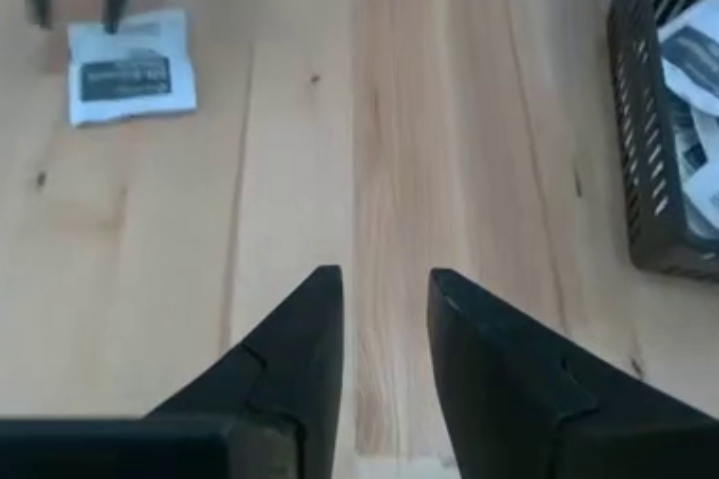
How far to go forward till I'm level with the lone white packet near (131, 69)? I need it in cm. A rough figure will do.
Answer:
Looks like 16 centimeters.
Is the lone white packet near (131, 69) located at the right of the gripper, in this picture?
Answer:
No.
In its own camera frame, must the tool tip rise or drop to point straight at the lone white packet near (131, 69)?
Answer:
It has to go up to point at the lone white packet near (131, 69).
